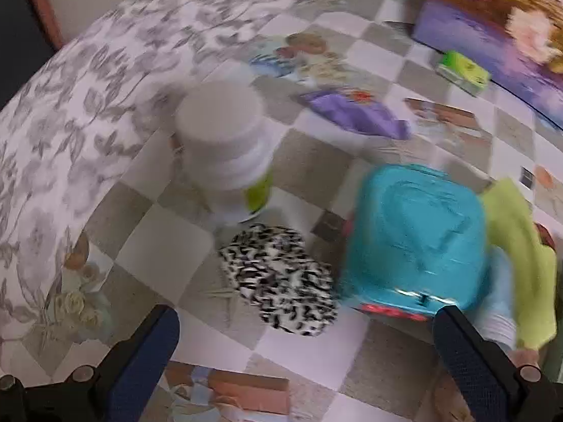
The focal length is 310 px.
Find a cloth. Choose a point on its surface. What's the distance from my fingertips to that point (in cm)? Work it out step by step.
Where the fingertips would meet: at (303, 301), depth ~ 13.1 cm
Cloth: at (267, 264), depth ~ 19.7 cm
Ahead = object depth - fingertip depth = 19.7 - 13.1 = 6.6 cm
Right of the fingertips ~ -2.3 cm
Down from the fingertips ~ -0.7 cm
Distance = sqrt(ahead**2 + right**2 + down**2) = sqrt(6.6**2 + (-2.3)**2 + (-0.7)**2) = 7.0 cm
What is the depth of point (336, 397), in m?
0.199
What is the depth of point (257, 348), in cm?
20.9
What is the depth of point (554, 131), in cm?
33.4
